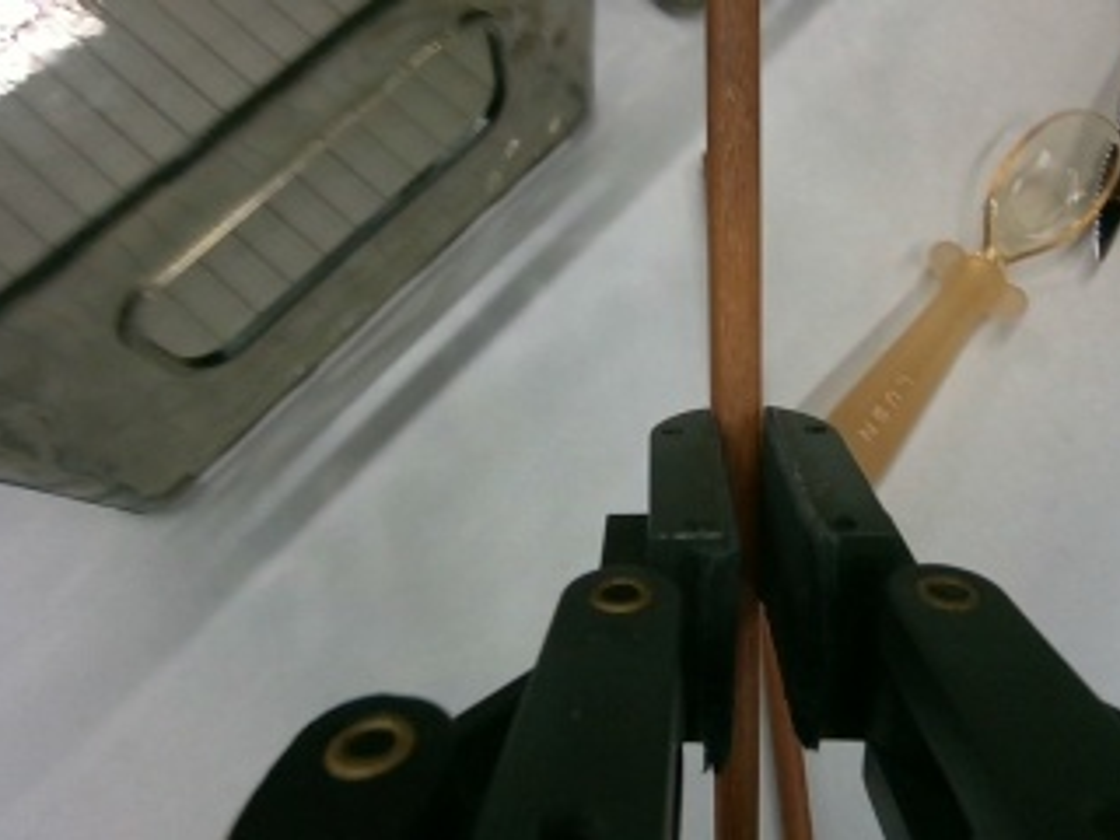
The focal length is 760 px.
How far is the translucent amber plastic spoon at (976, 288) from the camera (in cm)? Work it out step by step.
Real size ~ 2.4 cm
Edges: (933, 255), (1007, 313)
Apparent size = sqrt((1007 - 933)**2 + (313 - 255)**2) = 94 px
Depth = focal length * real size / apparent size = 760 * 2.4 / 94 = 19.4 cm
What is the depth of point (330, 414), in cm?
17.6
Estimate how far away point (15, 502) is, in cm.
16.5
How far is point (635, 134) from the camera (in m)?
0.203
